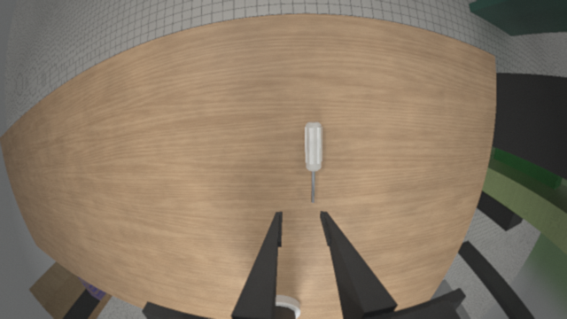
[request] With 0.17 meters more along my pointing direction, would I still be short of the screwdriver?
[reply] no
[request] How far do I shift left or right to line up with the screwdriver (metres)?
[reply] 0.020 right
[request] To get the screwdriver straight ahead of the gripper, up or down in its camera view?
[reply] up
